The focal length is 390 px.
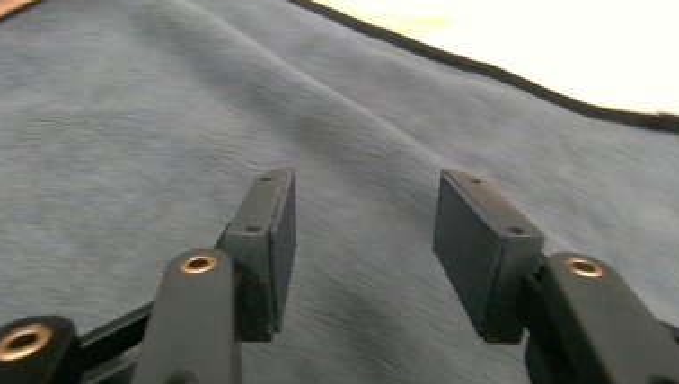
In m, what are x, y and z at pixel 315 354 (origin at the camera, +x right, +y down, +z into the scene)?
(-0.008, 0.053, 0.127)

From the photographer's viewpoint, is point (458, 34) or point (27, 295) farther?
point (458, 34)

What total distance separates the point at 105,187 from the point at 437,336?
0.141m

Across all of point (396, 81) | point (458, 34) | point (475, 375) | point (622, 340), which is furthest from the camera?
point (458, 34)

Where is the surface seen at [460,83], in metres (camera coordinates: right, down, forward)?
(0.064, -0.058, 0.206)

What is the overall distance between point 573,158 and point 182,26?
21.9 cm

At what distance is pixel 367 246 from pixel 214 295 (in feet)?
0.307

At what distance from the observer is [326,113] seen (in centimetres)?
18.8

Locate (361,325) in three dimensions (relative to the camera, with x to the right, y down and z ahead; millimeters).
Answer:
(8, 45, 133)

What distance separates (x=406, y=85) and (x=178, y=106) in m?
0.115

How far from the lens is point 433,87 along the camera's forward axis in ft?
0.667

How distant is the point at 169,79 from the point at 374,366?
0.541 feet

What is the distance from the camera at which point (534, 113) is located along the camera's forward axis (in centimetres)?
19.6

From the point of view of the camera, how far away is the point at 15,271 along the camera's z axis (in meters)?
0.137

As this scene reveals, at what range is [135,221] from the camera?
5.90 inches

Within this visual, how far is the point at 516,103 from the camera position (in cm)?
20.0

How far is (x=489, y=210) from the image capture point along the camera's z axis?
0.273 feet

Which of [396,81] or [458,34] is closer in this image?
[396,81]

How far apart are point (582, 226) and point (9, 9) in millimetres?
321

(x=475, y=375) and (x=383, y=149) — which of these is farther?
(x=383, y=149)

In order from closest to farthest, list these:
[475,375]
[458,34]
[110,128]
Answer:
[475,375]
[110,128]
[458,34]

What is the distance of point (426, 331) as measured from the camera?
133mm

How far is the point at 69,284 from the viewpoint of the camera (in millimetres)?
135
